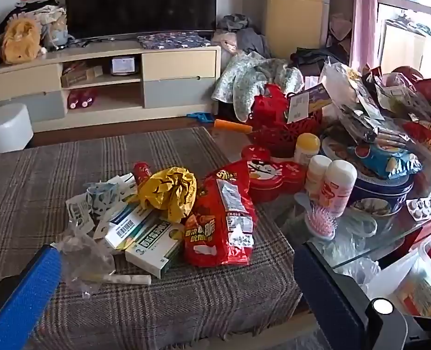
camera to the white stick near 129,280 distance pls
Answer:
Approximately 37.5 cm
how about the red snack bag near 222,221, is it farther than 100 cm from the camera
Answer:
No
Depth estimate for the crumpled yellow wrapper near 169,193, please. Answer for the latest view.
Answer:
Approximately 42.4 cm
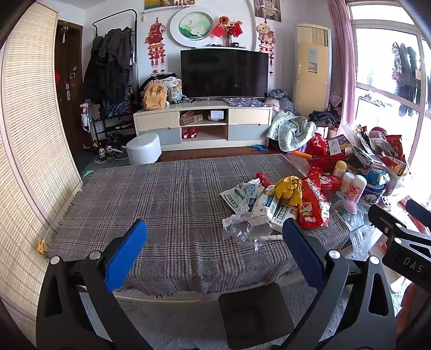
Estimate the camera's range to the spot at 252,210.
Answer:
Approximately 42.9 cm
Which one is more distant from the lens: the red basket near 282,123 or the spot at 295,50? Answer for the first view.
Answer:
The spot at 295,50
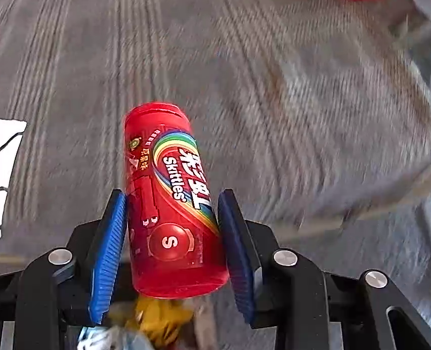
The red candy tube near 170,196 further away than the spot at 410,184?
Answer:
No
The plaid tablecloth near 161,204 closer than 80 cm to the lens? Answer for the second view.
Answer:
Yes
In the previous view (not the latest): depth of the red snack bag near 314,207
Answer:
Approximately 41.6 cm
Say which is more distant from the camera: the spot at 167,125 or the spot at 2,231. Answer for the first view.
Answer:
The spot at 167,125
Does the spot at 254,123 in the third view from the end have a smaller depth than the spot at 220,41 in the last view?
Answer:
No
